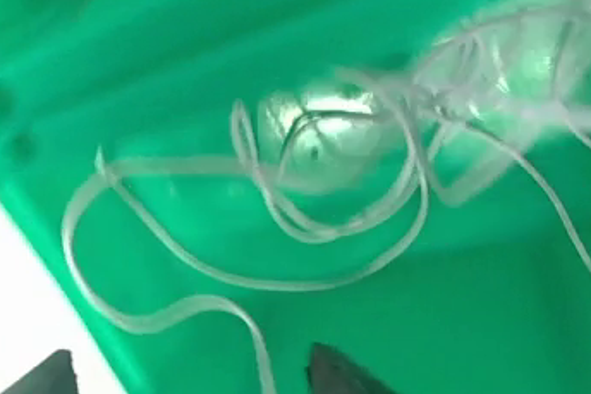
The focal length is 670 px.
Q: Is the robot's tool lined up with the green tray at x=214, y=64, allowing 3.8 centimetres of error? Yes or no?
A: no
